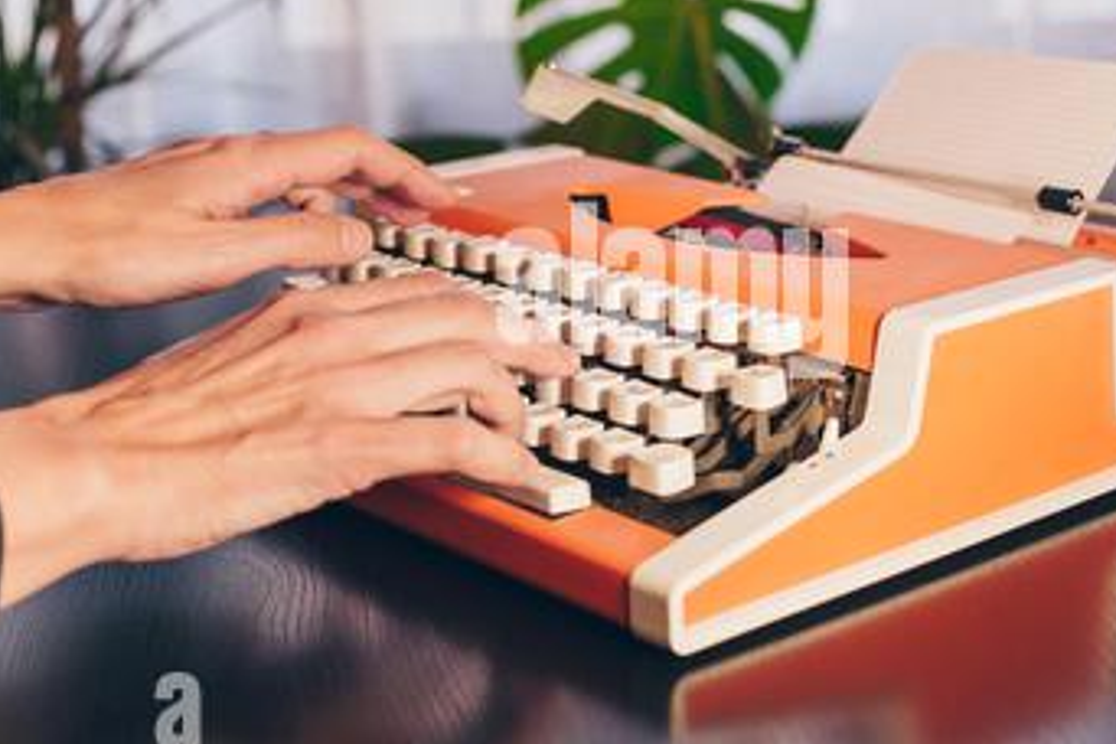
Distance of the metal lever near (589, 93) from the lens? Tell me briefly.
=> In camera coordinates, the metal lever near (589, 93) has a depth of 1.17m.
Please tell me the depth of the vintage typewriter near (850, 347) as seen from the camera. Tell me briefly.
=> Seen from the camera, the vintage typewriter near (850, 347) lies at a depth of 0.93m.
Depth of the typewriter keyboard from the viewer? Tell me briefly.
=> The camera is separated from the typewriter keyboard by 0.97m.
